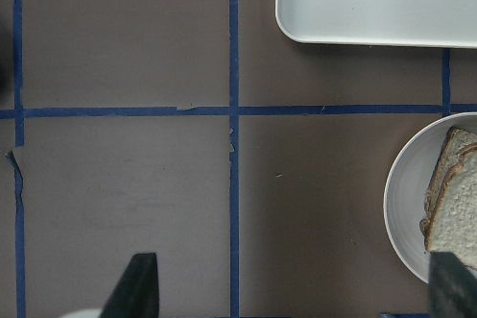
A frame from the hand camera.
how much further does the gripper need to advance to be level with the plate near (401, 208)
(a) 327 mm
(b) 699 mm
(c) 153 mm
(d) 72 mm
Answer: (a) 327 mm
Would you say the plate near (401, 208) is left or right of the gripper?
(a) right
(b) left
Answer: (a) right
